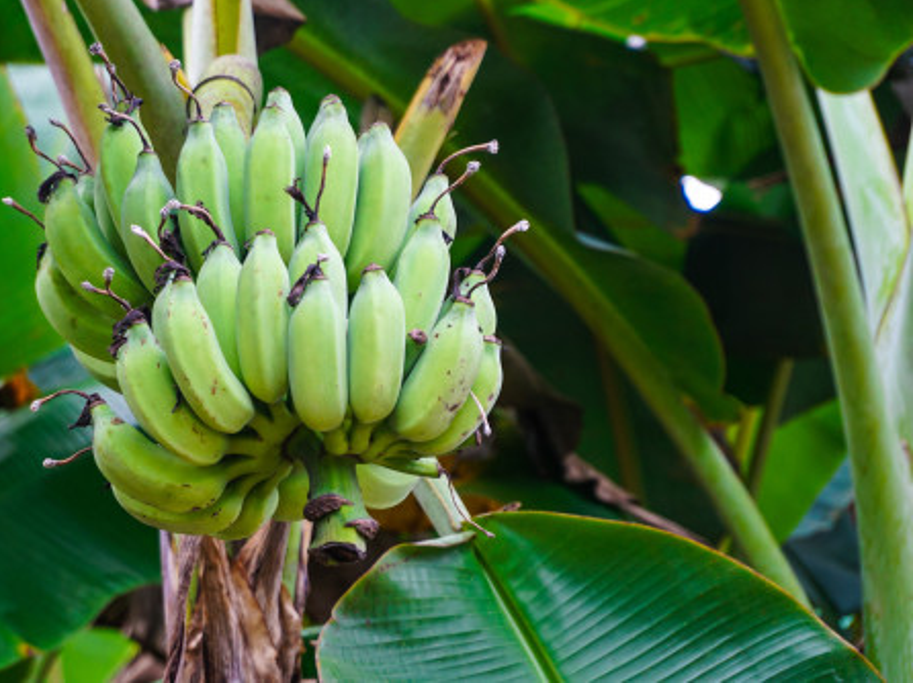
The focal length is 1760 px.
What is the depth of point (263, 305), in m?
1.171
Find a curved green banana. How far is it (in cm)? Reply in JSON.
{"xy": [160, 467], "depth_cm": 119.9}
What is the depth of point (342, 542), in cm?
114.2
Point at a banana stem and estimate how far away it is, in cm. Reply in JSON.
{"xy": [336, 510], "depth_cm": 115.8}
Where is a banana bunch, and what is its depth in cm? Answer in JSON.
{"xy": [269, 320], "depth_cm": 117.2}
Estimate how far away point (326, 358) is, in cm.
114.9
